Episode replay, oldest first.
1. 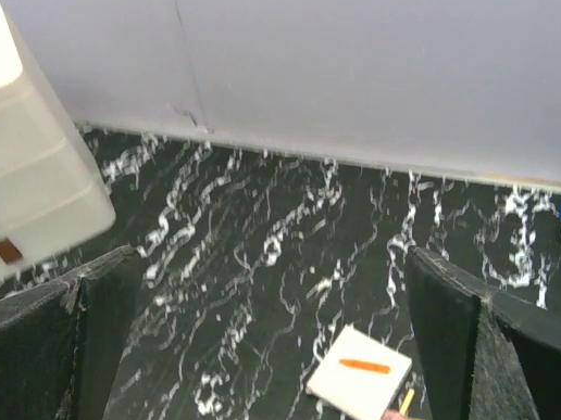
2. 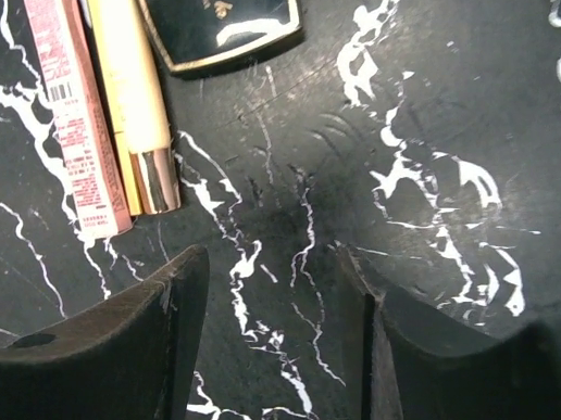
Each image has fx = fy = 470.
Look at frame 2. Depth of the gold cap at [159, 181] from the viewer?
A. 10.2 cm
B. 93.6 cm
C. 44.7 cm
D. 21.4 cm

D

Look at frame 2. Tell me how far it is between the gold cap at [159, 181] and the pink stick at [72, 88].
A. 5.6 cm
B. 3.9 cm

A

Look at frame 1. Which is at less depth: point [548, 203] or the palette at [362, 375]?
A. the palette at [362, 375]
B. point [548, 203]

A

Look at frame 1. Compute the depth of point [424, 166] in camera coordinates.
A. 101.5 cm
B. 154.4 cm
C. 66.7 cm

C

